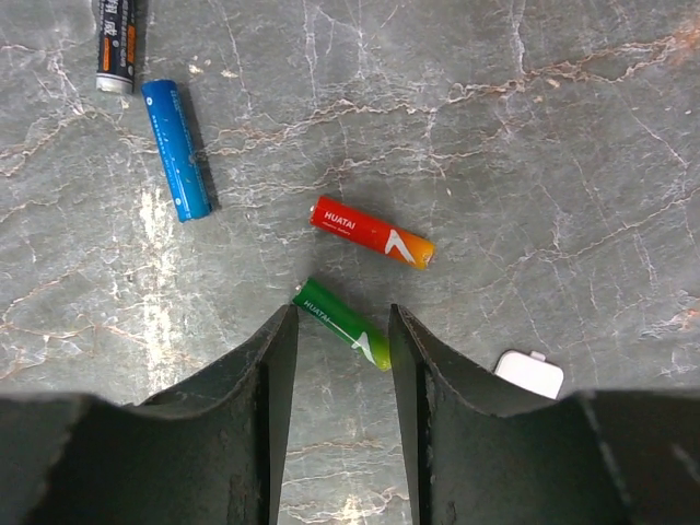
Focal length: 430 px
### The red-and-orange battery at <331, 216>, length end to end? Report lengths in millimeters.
approx. 42 mm

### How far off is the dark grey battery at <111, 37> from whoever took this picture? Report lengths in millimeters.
approx. 124 mm

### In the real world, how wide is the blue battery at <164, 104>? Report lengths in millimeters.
approx. 10 mm

